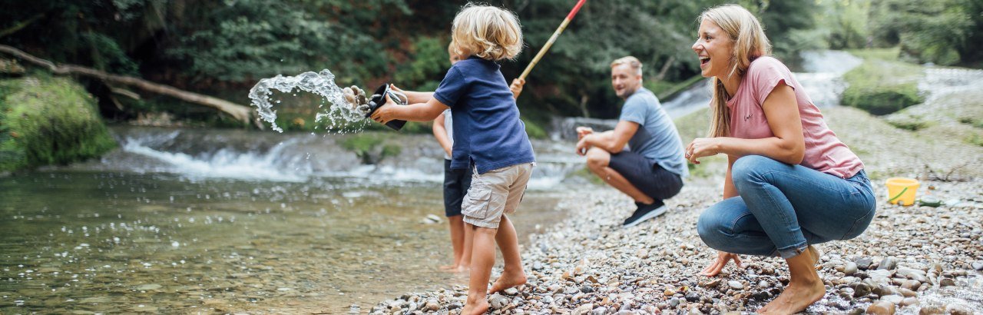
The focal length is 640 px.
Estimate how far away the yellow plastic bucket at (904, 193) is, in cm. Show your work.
Opposite edges: (884, 184), (920, 184)
Actual size ≈ 24.9 cm
Size in pixels = 920 - 884 = 36 px
Depth = focal length * actual size / size in pixels = 640 * 24.9 / 36 = 442.7 cm
